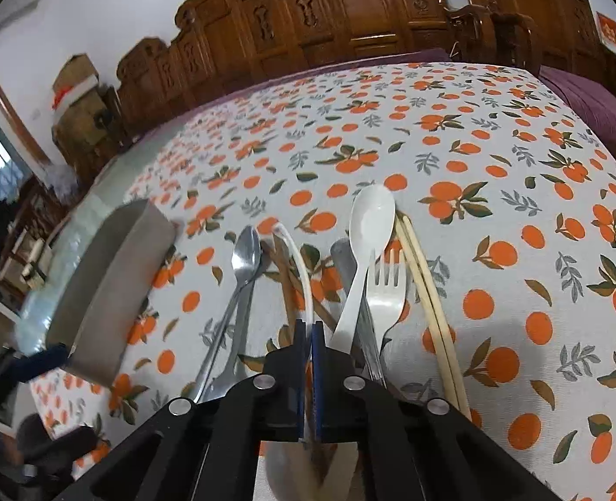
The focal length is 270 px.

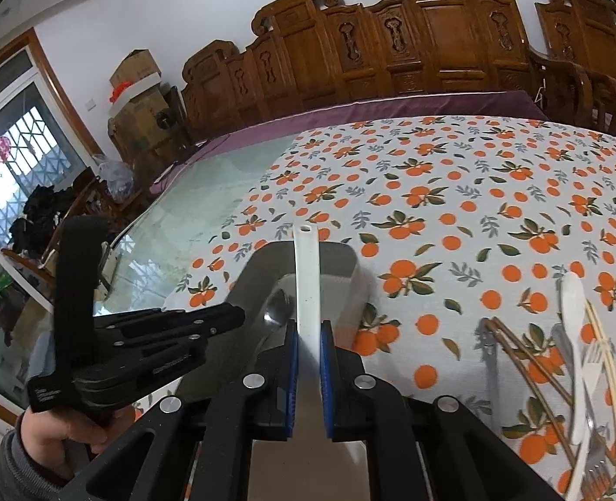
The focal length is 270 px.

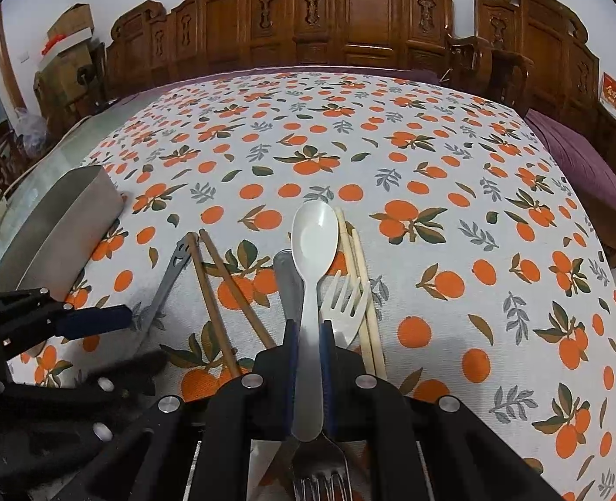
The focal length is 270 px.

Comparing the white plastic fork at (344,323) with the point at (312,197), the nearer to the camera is the white plastic fork at (344,323).
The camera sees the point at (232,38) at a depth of 982 mm.
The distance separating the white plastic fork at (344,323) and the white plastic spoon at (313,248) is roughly 56 mm.
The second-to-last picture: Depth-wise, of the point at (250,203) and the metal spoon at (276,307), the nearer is the metal spoon at (276,307).
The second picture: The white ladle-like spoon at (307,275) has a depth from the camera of 121 mm.
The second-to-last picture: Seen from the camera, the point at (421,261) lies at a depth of 268 mm.
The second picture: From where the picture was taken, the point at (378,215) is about 343 mm away.
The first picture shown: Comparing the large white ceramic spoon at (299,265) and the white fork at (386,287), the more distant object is the large white ceramic spoon.
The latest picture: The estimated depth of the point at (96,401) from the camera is 77 mm.
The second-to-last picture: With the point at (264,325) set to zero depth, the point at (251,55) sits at 932 mm.
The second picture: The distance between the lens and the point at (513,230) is 242 mm.
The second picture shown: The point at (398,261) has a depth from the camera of 279 mm.
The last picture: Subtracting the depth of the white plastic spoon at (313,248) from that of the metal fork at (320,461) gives -79 mm.
